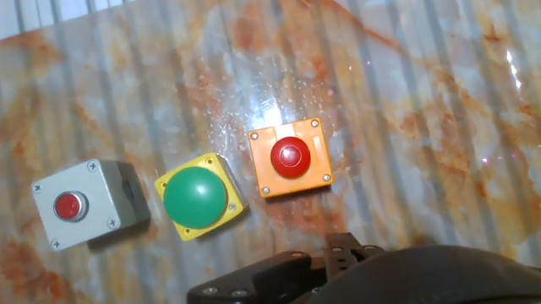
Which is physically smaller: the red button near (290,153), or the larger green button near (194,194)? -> red button
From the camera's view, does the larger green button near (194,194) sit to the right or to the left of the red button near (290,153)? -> left
